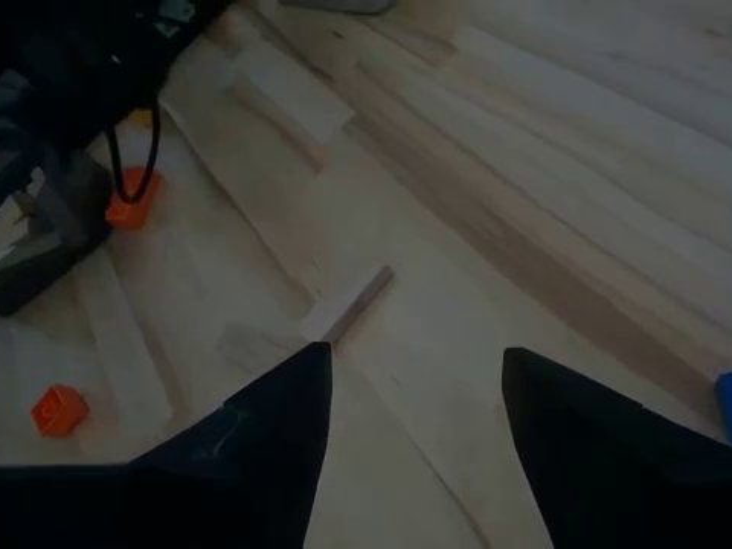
more distant of the point at <703, 112> / the point at <166, 321> = The point at <166, 321>
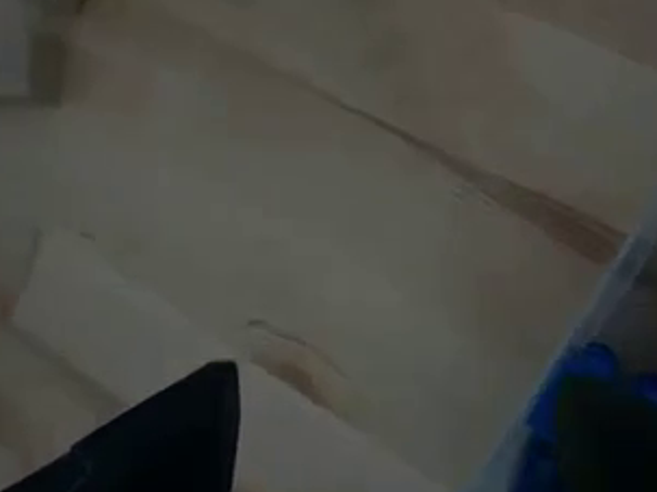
more distant of the point at <632, 144> / the point at <213, 191> = The point at <213, 191>
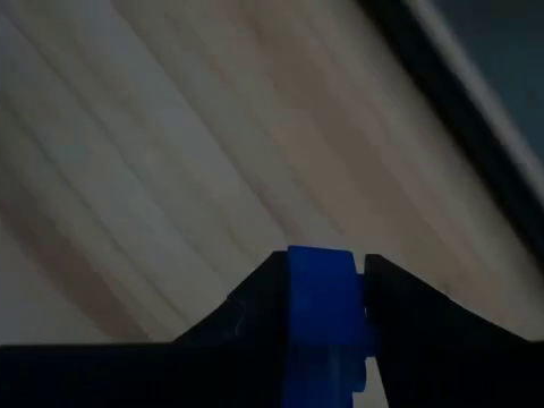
more distant of the point at <485, 88> / the brick at <323, 323> = The point at <485, 88>
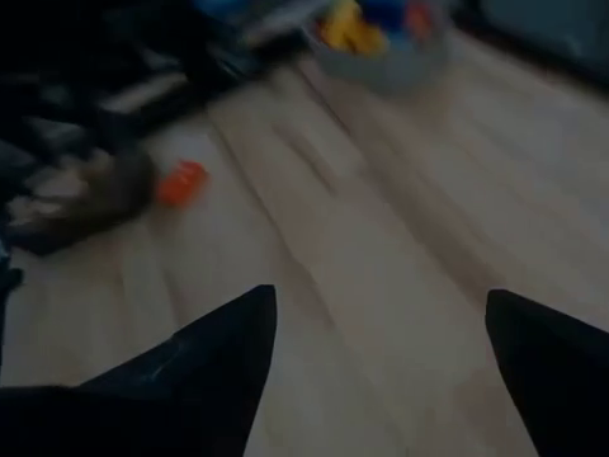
more distant of the small orange block at <179, 182> / the point at <15, 382> = The small orange block at <179, 182>
